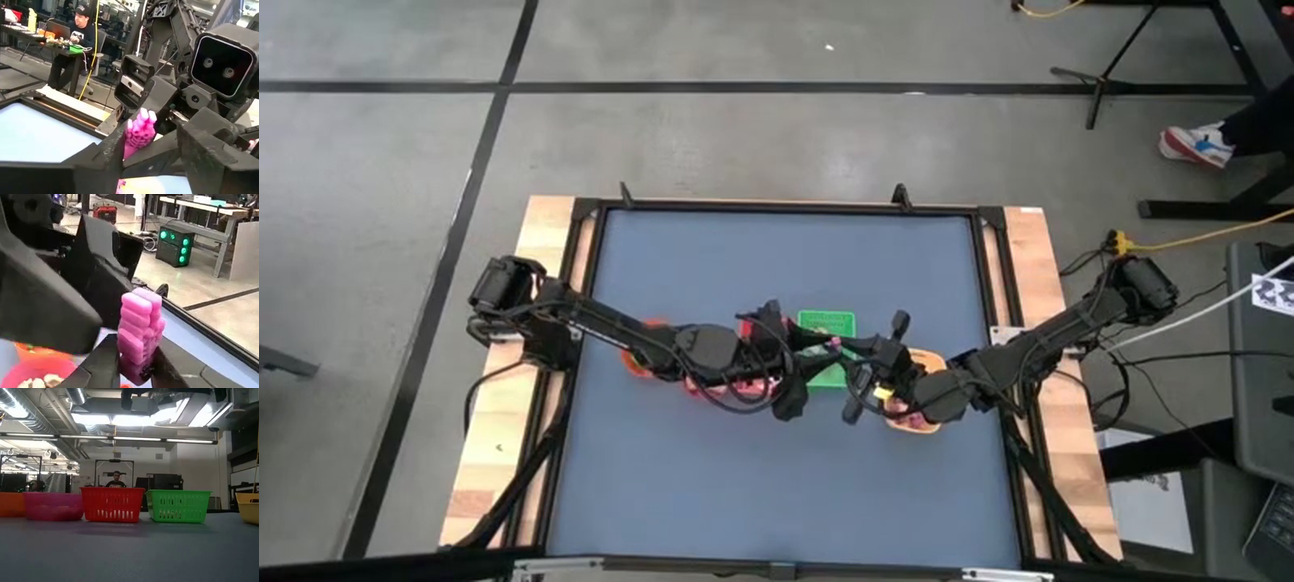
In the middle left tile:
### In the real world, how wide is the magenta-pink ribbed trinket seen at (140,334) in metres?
0.016 metres.

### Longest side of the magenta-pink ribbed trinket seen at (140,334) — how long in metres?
0.034 metres.

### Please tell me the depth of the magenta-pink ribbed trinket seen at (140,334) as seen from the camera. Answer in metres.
0.087 metres.

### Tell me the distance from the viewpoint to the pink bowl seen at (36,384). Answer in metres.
0.398 metres.

